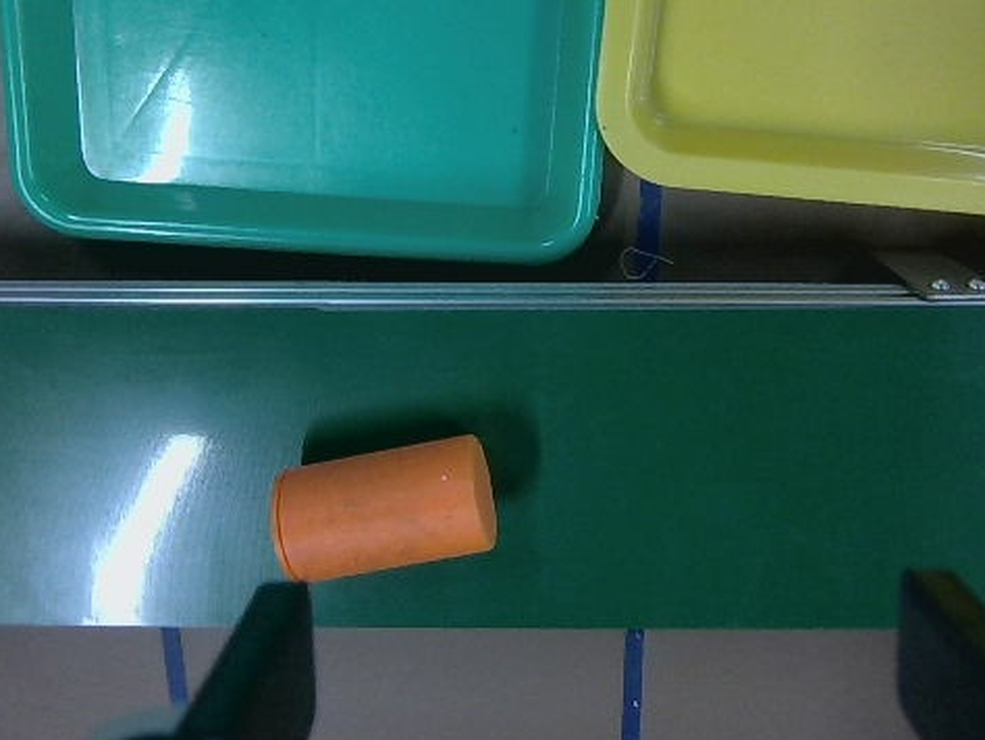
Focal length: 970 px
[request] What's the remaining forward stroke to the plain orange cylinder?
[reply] 0.203 m
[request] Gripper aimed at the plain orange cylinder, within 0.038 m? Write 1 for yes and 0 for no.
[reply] 0
